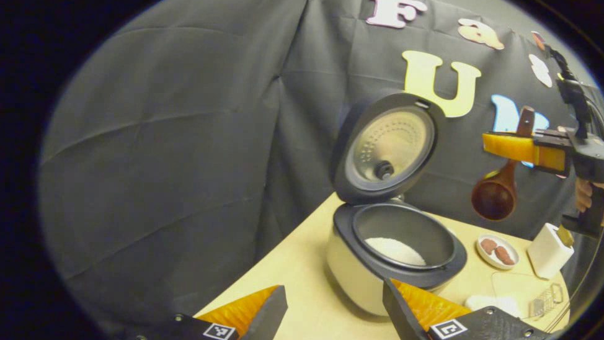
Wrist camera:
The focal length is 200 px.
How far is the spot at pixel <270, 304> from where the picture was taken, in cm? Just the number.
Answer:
9.9
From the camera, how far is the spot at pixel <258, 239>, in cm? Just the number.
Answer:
99.0
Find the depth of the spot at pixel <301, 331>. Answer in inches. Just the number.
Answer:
9.4
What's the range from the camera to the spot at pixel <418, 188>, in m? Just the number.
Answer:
0.753
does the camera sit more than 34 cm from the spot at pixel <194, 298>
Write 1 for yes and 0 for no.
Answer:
1
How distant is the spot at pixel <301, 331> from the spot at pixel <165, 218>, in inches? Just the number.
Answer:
23.8
